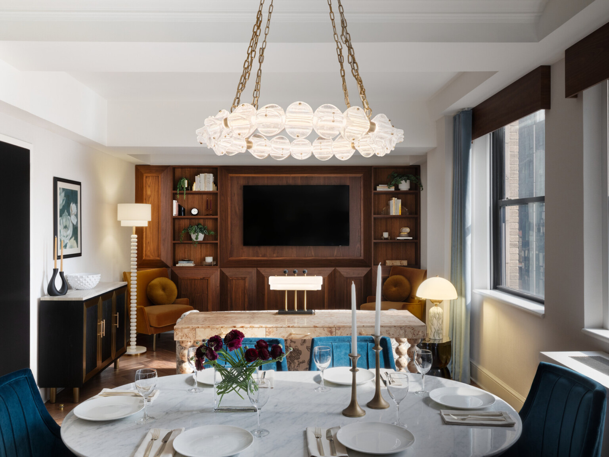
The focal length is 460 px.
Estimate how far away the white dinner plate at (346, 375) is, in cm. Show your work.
Edges: (323, 375), (374, 375)
Actual span ≈ 23.7 cm
Apparent span = 374 - 323 = 51 px
Depth = focal length × actual span / apparent span = 460 × 23.7 / 51 = 213.8 cm
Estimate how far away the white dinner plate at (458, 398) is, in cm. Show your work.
Edges: (429, 395), (495, 400)
Actual span ≈ 26.7 cm
Apparent span = √((495 - 429)² + (400 - 395)²) = 66 px
Depth = focal length × actual span / apparent span = 460 × 26.7 / 66 = 186.1 cm
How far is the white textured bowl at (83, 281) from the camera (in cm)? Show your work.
Edges: (66, 279), (100, 279)
Actual span ≈ 29.9 cm
Apparent span = 100 - 66 = 34 px
Depth = focal length × actual span / apparent span = 460 × 29.9 / 34 = 404.5 cm
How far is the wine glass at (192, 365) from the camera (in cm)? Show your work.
Edges: (194, 346), (195, 393)
Actual span ≈ 19.8 cm
Apparent span = √((195 - 194)² + (393 - 346)²) = 47 px
Depth = focal length × actual span / apparent span = 460 × 19.8 / 47 = 193.8 cm
